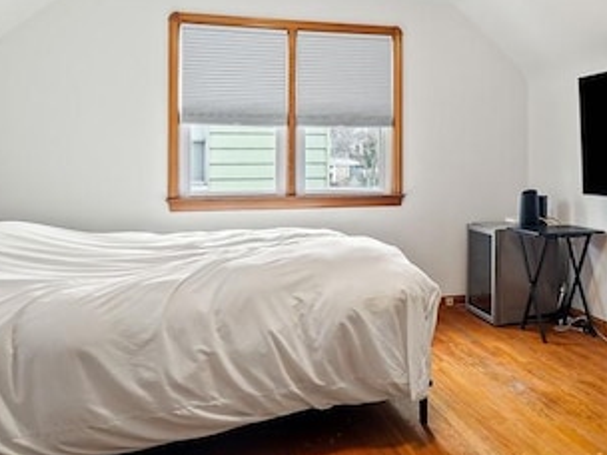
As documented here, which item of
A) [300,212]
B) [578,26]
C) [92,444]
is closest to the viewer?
[92,444]

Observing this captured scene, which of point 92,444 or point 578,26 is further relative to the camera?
point 578,26

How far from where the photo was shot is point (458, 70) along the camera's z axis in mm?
4732

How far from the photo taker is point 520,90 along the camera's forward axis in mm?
4855

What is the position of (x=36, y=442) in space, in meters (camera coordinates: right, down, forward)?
(-0.88, 0.71, 2.34)

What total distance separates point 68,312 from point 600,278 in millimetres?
3415

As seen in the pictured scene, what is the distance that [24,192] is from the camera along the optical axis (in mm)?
4280

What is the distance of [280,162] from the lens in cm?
464

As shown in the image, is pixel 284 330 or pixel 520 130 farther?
pixel 520 130

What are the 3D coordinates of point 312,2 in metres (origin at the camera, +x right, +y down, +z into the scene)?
(0.08, -1.67, 4.49)

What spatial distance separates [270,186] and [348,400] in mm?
2307

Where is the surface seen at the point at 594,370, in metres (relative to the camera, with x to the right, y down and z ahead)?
(1.66, 0.81, 3.45)

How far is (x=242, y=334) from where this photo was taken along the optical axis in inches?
97.7

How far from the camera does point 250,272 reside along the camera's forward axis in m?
2.60

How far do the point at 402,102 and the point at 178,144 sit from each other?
5.50ft

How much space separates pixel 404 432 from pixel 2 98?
3.24 meters

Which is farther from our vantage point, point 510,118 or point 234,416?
point 510,118

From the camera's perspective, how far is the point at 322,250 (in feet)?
9.32

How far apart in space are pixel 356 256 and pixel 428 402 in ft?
2.64

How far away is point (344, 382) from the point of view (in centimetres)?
260

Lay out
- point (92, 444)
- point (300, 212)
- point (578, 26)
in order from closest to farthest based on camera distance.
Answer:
point (92, 444) → point (578, 26) → point (300, 212)

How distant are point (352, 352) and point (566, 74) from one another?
2.96 m

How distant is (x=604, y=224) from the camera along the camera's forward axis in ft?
13.5
